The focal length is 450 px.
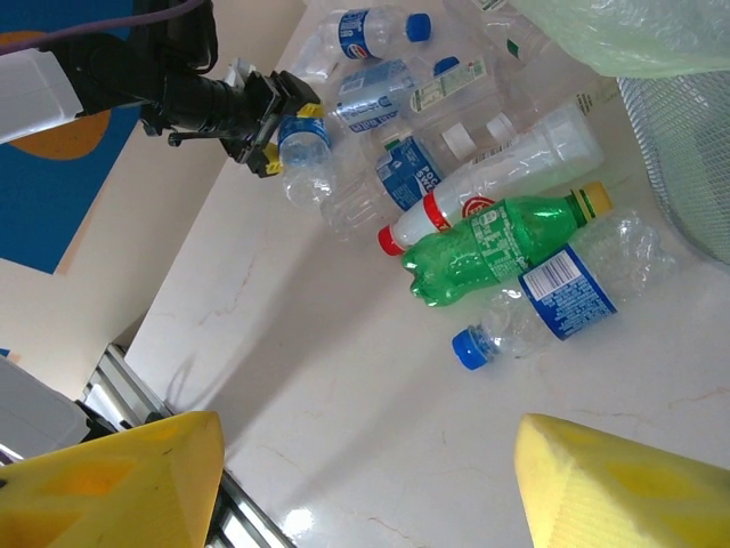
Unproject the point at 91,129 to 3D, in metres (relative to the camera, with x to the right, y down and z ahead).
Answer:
(-0.392, -0.209, 0.643)

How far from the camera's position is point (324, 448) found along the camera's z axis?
42.3 centimetres

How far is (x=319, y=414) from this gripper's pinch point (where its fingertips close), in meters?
0.364

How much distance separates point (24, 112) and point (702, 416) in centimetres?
51.7

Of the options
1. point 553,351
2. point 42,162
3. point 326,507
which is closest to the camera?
point 553,351

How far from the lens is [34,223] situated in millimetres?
624

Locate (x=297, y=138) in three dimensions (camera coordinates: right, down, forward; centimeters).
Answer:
(-7.9, -16.2, 53.8)

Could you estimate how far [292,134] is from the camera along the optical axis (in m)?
0.536

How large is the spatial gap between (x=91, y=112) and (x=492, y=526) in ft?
1.474

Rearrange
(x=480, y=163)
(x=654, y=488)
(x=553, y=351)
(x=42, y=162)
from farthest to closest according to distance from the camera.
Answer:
(x=42, y=162) > (x=480, y=163) > (x=553, y=351) > (x=654, y=488)

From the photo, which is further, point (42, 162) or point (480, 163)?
point (42, 162)

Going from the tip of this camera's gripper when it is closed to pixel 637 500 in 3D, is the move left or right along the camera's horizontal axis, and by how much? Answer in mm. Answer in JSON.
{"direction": "right", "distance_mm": 36}

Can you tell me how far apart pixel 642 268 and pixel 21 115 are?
45.9cm

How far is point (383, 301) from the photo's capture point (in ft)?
1.455

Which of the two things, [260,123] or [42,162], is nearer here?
[260,123]

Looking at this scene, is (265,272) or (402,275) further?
(265,272)

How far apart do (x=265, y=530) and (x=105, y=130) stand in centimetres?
58.5

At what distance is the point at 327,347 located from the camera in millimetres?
465

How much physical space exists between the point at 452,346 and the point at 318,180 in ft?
0.908

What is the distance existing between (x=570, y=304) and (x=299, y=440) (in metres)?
0.289

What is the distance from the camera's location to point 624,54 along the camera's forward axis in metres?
0.143

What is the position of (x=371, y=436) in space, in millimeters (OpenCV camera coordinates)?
(8, 145, 398)

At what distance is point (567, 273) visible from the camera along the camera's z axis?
0.293 meters

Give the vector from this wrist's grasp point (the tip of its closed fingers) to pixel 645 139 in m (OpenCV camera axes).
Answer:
(0.149, -0.105, 0.143)

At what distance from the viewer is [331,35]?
591 mm

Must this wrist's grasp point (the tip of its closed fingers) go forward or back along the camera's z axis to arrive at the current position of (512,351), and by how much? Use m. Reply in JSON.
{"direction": "forward", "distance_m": 0.230}

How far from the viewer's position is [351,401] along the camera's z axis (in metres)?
0.424
